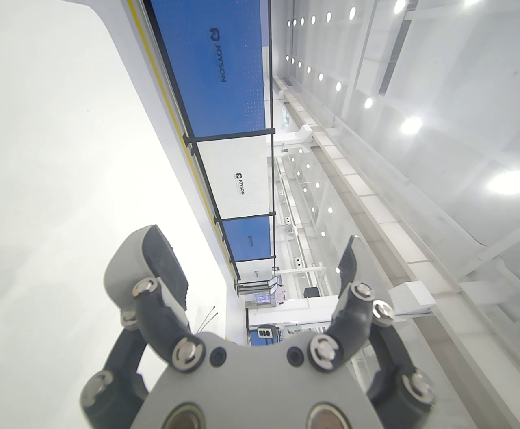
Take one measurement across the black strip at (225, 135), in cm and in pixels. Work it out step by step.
Actual size ≈ 88.2 cm
Endpoints: (189, 140), (275, 130)
Size in the image = √((275 − 189)² + (140 − 130)²) = 87 px
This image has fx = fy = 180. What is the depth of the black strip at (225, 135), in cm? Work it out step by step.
Depth = focal length × actual size ÷ size in the image = 180 × 88.2 ÷ 87 = 182.5 cm
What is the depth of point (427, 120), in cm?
300.1
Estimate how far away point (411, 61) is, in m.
3.057
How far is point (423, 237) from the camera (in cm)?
357.0
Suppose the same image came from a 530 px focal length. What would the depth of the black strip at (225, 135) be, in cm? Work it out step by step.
Depth = focal length × actual size ÷ size in the image = 530 × 88.2 ÷ 87 = 537.3 cm
